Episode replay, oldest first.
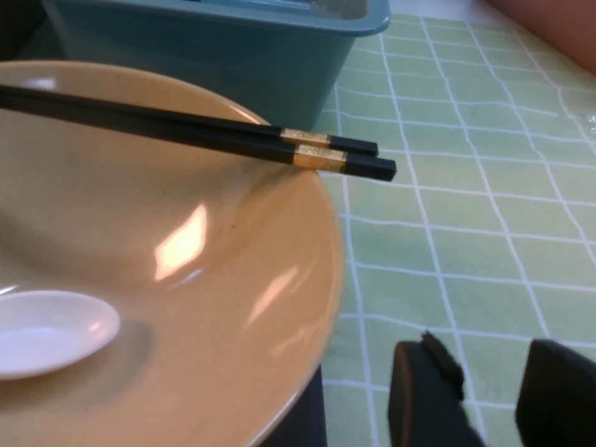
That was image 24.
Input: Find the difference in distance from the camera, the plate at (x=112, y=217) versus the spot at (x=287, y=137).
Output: roughly 4.1 centimetres
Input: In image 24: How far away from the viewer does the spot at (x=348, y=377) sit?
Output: roughly 24.7 centimetres
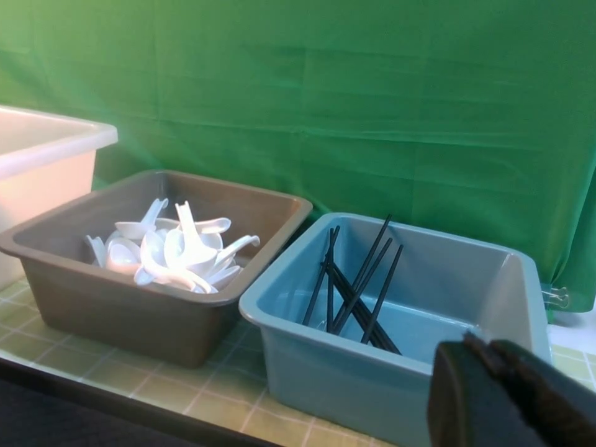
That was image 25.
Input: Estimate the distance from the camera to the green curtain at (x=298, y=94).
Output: roughly 65.7 centimetres
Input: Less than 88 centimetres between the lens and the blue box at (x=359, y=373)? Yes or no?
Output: yes
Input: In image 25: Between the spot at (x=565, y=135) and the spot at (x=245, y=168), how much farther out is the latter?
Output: roughly 11.5 centimetres
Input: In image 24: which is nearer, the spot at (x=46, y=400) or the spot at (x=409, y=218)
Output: the spot at (x=46, y=400)
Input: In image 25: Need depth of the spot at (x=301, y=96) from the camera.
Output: roughly 65.6 centimetres
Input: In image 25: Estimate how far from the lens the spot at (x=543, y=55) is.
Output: roughly 57.3 centimetres
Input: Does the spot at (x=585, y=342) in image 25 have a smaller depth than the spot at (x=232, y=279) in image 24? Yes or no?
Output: no
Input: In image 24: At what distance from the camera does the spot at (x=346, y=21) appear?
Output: roughly 31.3 centimetres
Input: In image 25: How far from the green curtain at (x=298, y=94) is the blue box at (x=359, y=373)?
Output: roughly 36.9 centimetres
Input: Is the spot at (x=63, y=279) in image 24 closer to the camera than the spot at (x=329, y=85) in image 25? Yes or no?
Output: yes
